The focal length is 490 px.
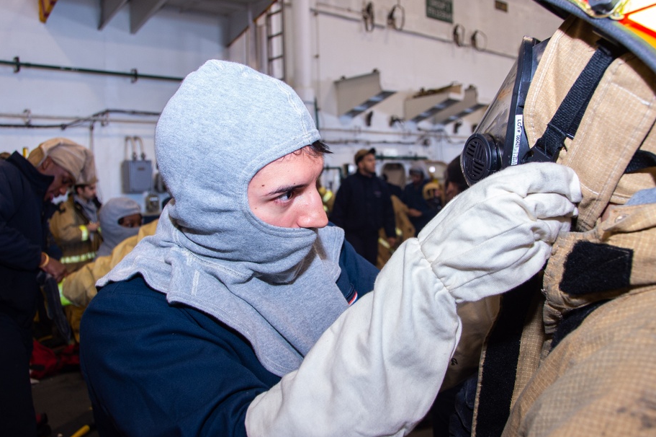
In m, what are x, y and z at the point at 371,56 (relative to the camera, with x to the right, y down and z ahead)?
(0.67, -2.49, 7.55)

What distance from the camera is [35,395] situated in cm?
398

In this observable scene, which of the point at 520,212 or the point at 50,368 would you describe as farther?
the point at 50,368

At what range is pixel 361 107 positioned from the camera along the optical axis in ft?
23.2

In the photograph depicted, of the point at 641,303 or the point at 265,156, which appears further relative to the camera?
the point at 265,156

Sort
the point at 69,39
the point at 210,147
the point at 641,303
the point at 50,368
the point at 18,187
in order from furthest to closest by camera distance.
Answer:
the point at 69,39
the point at 50,368
the point at 18,187
the point at 210,147
the point at 641,303

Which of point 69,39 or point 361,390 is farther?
point 69,39

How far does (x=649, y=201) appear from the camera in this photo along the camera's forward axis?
27.3 inches

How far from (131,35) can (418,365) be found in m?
5.81

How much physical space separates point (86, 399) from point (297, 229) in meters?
3.64

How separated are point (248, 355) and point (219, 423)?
236mm

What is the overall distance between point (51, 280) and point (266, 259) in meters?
2.47

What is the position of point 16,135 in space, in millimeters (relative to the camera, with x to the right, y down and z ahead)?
(-3114, -833, 4954)

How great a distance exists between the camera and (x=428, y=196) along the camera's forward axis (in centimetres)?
744

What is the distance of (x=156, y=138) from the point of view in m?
1.08

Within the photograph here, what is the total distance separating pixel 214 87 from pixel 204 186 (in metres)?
0.21

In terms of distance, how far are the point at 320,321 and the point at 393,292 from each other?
0.49 m

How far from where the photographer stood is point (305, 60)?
6.12 metres

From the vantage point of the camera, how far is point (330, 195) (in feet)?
22.0

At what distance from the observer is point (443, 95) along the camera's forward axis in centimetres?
749

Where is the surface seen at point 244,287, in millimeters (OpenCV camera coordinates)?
(-192, 159, 1138)

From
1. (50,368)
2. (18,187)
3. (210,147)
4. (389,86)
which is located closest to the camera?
(210,147)

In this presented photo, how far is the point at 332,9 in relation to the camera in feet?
23.1
